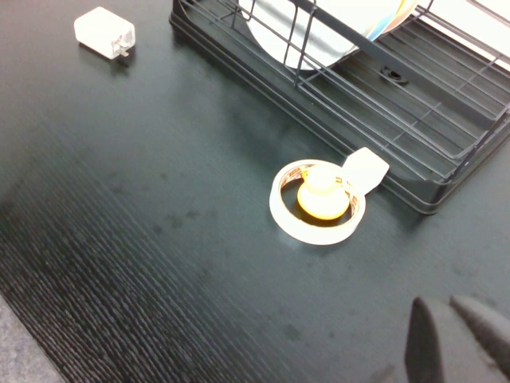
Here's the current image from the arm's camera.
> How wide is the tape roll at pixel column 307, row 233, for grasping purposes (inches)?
3.6 inches
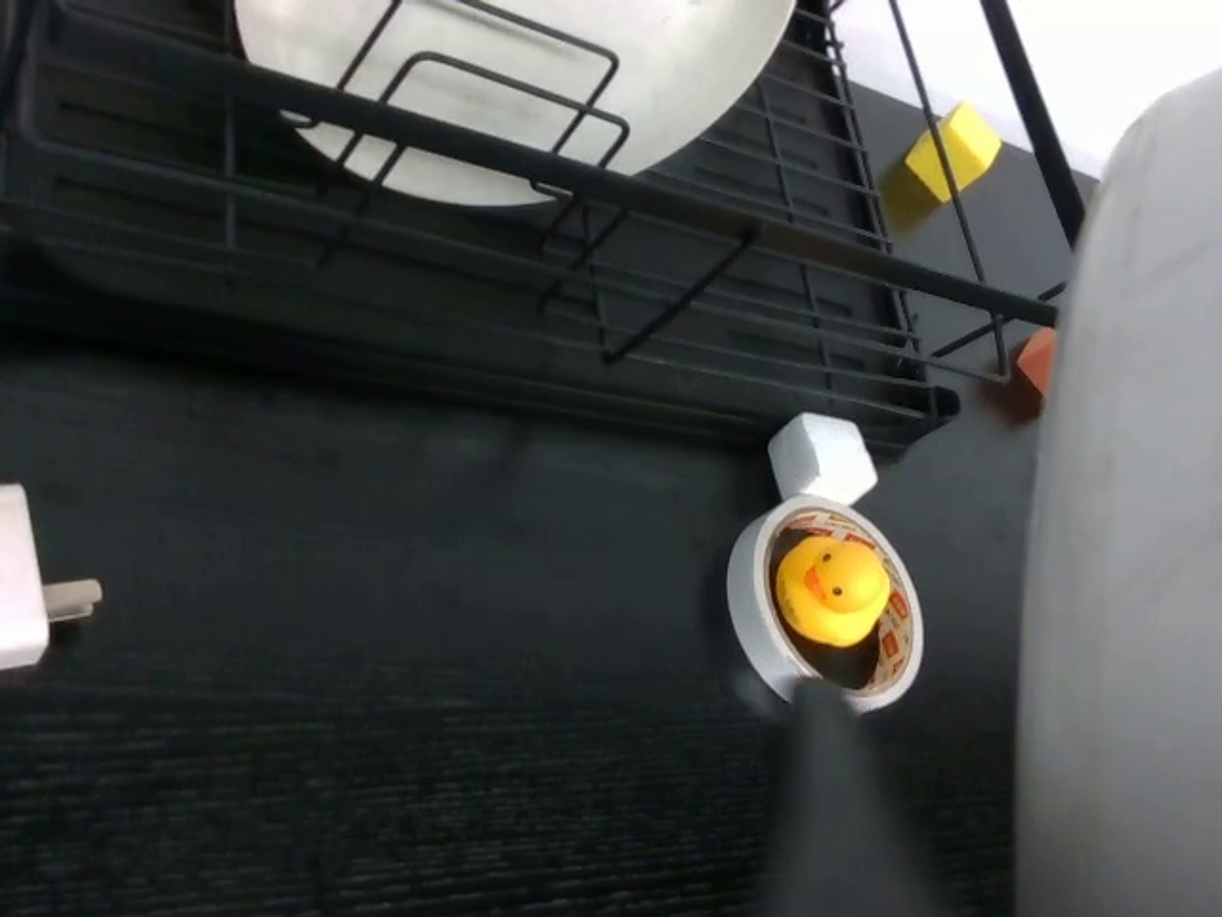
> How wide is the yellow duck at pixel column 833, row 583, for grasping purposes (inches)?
1.9 inches
